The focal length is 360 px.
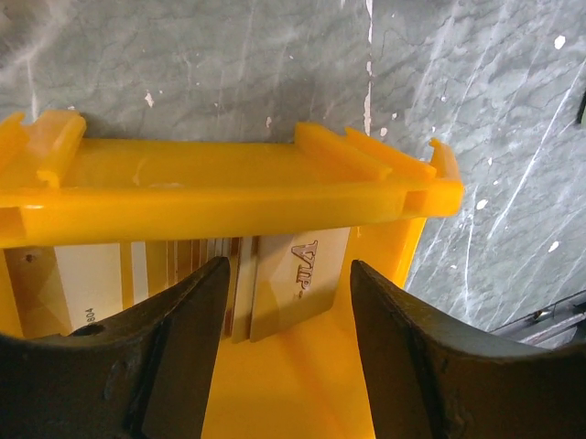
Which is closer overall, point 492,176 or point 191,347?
point 191,347

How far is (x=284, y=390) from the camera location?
16.1 cm

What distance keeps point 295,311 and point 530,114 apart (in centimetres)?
17.5

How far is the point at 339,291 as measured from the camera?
19.1 cm

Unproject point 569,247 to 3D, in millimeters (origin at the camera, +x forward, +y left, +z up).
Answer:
(289, -227, -21)

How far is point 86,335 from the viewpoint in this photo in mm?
69

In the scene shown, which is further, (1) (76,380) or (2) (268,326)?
(2) (268,326)

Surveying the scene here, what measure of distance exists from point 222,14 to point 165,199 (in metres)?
0.083

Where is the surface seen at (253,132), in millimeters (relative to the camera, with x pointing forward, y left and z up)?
(150, 16, 38)

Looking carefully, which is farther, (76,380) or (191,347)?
(191,347)

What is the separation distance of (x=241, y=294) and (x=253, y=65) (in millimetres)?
102

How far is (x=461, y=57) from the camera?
0.170m

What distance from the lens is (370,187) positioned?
9.9 centimetres

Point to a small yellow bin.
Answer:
(230, 187)

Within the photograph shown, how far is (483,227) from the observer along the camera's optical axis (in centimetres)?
23.6

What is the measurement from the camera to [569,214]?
267 millimetres

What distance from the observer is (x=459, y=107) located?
18.4cm

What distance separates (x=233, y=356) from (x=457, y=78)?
17.3 cm
